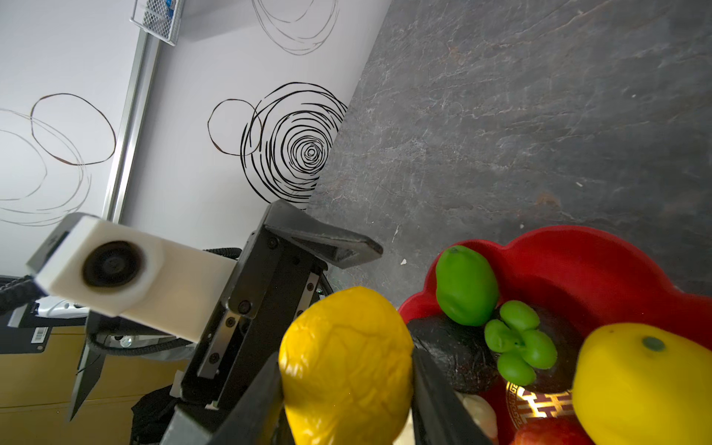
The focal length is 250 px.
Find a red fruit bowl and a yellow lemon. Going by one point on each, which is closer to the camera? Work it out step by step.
Red fruit bowl: pixel (572, 269), depth ≈ 18.1 cm
Yellow lemon: pixel (347, 343), depth ≈ 7.8 cm
Compare the depths: 7.8 < 18.1
Answer: yellow lemon
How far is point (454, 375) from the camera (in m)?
0.206
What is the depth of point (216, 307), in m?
0.152
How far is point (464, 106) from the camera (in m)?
0.328
